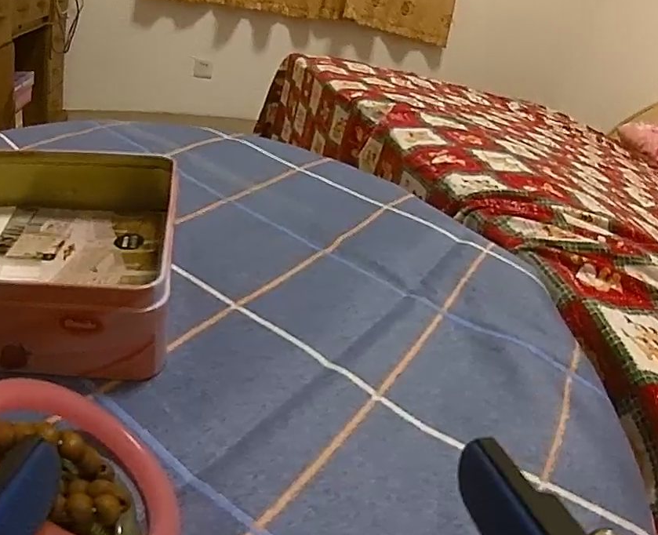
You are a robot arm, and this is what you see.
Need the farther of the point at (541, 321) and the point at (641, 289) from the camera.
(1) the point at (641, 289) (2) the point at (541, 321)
(1)
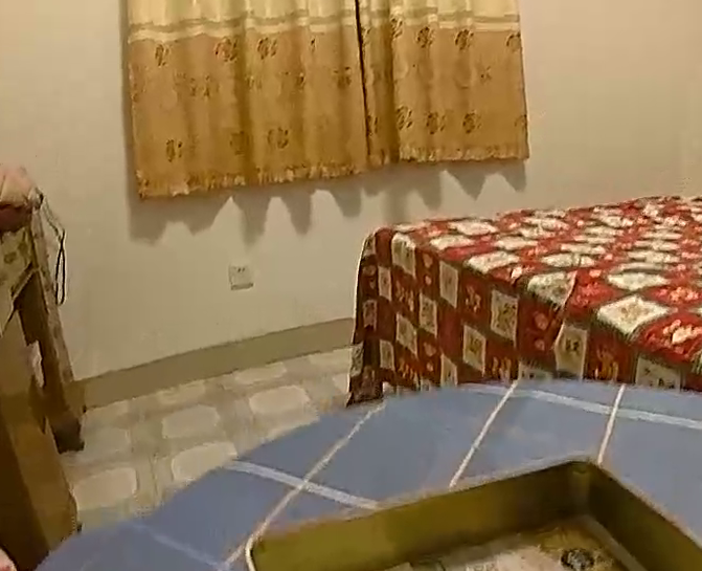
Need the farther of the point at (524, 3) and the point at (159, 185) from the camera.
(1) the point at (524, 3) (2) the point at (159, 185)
(1)
